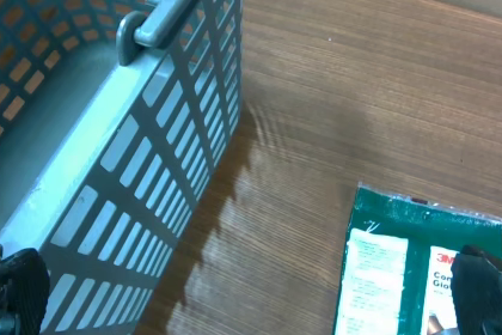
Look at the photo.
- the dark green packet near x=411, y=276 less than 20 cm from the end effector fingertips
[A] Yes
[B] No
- [B]
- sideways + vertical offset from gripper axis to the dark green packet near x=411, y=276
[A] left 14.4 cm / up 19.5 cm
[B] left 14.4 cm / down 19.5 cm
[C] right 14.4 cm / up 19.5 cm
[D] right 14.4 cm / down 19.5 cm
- [D]
